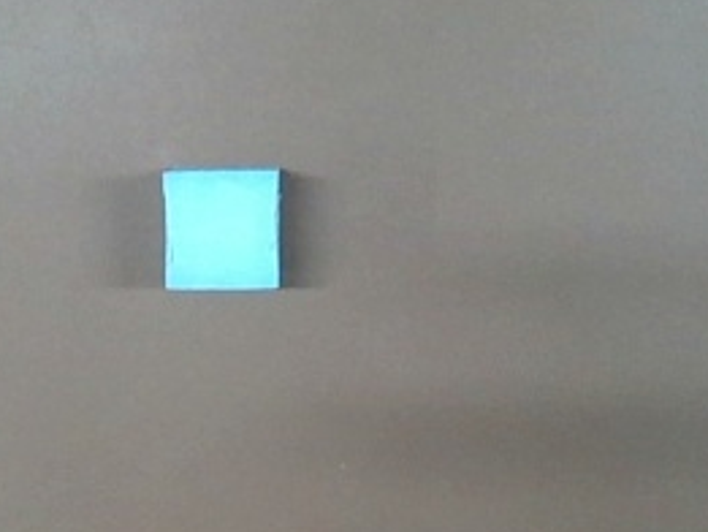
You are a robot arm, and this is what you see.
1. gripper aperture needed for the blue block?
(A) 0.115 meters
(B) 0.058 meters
B
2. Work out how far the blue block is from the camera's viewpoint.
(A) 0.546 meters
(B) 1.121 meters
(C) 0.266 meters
A
